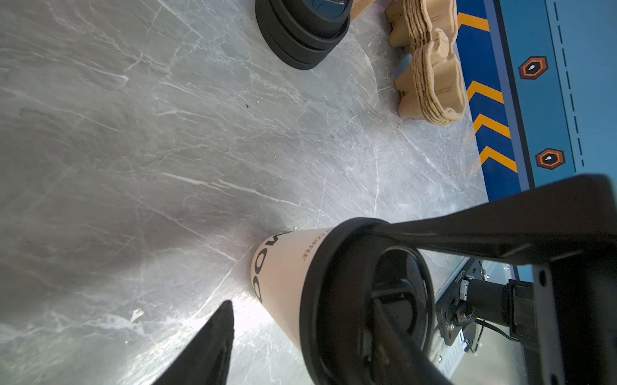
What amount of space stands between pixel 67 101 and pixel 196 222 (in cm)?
10.6

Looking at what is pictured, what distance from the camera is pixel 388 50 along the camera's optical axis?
348 millimetres

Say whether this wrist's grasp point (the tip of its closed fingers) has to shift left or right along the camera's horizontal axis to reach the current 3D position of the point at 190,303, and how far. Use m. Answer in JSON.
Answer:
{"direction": "left", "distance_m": 0.083}

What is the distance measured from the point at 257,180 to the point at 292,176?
0.04 metres

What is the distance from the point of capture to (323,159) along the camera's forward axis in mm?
250

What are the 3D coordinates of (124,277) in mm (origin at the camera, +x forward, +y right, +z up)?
(144, -117, -55)

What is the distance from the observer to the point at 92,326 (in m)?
0.13

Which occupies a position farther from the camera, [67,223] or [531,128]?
[531,128]

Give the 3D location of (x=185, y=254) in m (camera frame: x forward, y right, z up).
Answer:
(0.165, -0.088, -0.047)

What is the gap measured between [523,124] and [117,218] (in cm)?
77.7

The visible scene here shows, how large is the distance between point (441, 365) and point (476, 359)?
155 mm

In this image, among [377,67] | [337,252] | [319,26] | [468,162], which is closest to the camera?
[337,252]

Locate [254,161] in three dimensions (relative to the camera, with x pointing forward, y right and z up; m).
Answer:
(0.202, -0.043, 0.023)

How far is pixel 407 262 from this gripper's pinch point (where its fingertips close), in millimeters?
61

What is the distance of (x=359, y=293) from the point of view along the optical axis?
0.292 ft

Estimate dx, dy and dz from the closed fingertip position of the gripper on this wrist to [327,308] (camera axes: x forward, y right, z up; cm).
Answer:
(0.1, 1.2, 0.2)

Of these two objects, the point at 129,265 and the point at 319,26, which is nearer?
the point at 129,265

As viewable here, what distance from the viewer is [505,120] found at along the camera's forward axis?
54.3cm

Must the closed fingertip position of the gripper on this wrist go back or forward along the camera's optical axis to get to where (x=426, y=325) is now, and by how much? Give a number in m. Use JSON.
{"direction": "forward", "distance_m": 0.019}

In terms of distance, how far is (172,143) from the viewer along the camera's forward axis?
16.6cm

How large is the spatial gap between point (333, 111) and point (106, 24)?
0.21 metres

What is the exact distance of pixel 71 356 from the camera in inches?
5.03

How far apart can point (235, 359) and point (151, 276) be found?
9.4 cm

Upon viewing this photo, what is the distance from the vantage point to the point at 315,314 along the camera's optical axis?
0.09 m

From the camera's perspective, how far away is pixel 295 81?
0.778 feet

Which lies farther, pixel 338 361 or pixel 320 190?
pixel 320 190

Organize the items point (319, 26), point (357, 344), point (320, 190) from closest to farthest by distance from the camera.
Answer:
point (357, 344) < point (319, 26) < point (320, 190)
